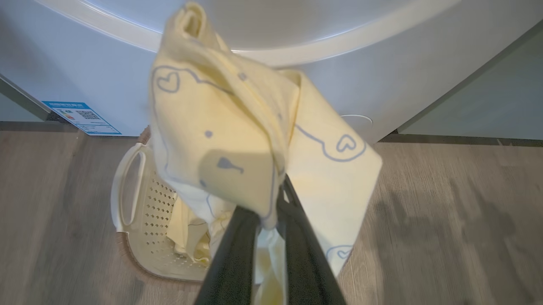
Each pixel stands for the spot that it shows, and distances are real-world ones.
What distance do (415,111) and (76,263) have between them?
2.087 feet

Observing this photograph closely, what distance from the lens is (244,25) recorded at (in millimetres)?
209

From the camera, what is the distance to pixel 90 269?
0.347 m

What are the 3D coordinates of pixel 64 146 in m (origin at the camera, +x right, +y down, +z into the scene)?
(-0.425, -0.002, 0.408)

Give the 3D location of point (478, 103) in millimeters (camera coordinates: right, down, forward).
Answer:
(323, -69, 311)

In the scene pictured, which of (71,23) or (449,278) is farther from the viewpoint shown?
(449,278)

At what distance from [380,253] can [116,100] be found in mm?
533

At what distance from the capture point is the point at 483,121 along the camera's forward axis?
0.366 metres

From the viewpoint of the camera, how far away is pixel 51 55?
212 mm

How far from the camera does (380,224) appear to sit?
428 millimetres

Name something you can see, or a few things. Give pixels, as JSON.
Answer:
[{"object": "basket", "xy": [127, 186]}, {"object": "clothes", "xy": [238, 139]}]

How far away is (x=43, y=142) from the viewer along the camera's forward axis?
402mm

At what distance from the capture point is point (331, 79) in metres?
0.258

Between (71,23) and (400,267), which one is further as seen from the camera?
(400,267)

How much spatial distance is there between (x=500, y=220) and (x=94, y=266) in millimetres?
865

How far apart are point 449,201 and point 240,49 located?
0.554 meters

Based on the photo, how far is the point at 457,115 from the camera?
1.135ft

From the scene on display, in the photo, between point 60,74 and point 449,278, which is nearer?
point 60,74
